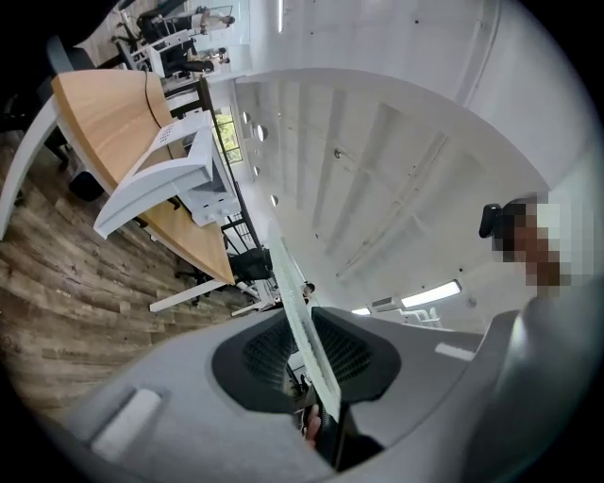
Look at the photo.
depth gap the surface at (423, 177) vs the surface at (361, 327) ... 160 cm
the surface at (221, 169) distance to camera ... 53 cm
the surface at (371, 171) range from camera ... 259 cm
